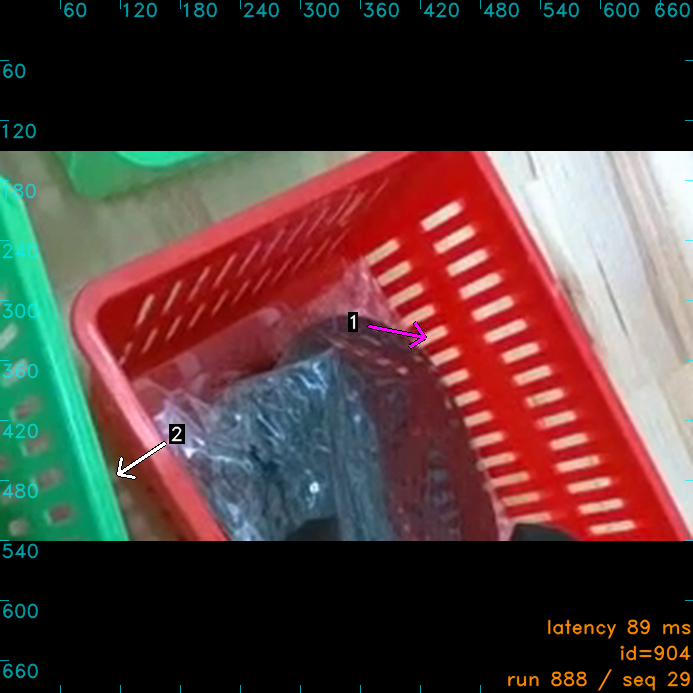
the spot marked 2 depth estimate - 19.0 cm
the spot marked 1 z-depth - 23.5 cm
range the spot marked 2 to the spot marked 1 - 9.5 cm
